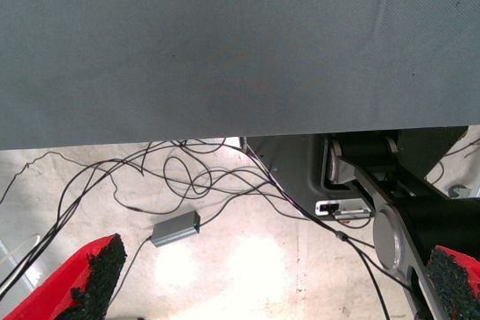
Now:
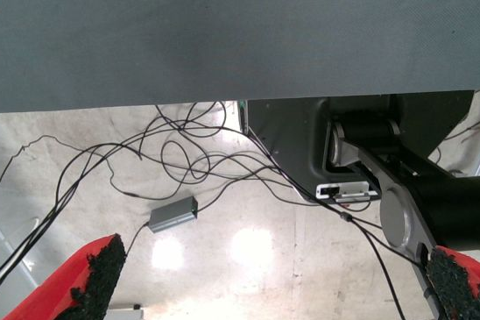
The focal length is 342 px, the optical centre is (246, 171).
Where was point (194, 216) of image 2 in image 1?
[197, 230]
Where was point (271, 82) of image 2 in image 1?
[240, 122]
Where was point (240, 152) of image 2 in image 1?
[241, 168]
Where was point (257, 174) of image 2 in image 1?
[259, 189]
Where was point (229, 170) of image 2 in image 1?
[231, 185]
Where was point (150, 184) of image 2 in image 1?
[152, 199]
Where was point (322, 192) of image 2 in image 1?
[322, 209]
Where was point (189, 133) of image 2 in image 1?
[191, 149]
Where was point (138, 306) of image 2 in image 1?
[142, 319]
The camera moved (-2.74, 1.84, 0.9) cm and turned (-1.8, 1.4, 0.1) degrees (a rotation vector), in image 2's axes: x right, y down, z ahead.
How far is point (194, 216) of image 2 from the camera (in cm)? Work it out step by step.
Match in image 1: (197, 230)
Lens distortion: small
Without the rotation = (197, 230) rotated by (1.8, -1.4, -0.1) degrees = (189, 219)
Parallax in x = 189 - 194 = -5 px, too small to triangulate
Estimated depth ≈ 140.7 cm
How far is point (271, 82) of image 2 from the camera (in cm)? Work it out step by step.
Match in image 1: (240, 122)
Lens distortion: small
Without the rotation = (240, 122) rotated by (1.8, -1.4, -0.1) degrees = (231, 111)
Parallax in x = 231 - 271 = -40 px
Pixels from centre = 231 - 246 = -15 px
Depth = (focal length · move right - pixels from centre · move ahead) / parallax = (342 · (-2.74) - (-15) · 0.9) / (-40) = (-937.08 - (-13.5)) / (-40) = -923.58 / (-40) = 23.1 cm
